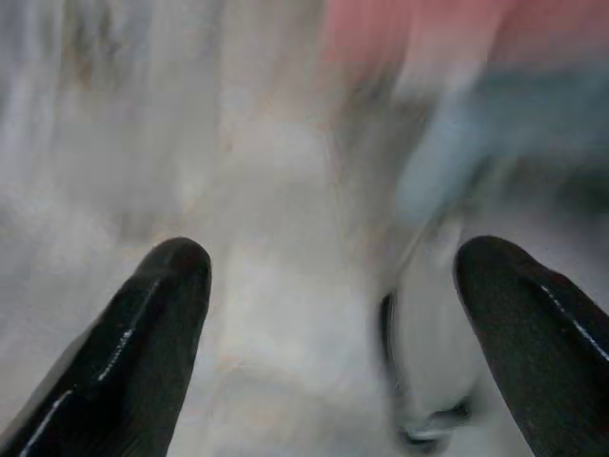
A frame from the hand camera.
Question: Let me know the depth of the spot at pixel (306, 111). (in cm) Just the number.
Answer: 56.0

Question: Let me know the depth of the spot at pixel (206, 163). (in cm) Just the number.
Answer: 57.8

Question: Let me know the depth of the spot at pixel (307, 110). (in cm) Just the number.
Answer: 56.0

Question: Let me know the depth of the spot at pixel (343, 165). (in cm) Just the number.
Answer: 54.4

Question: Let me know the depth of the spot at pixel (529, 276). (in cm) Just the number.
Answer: 7.6

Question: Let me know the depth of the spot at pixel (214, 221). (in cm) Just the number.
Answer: 56.7

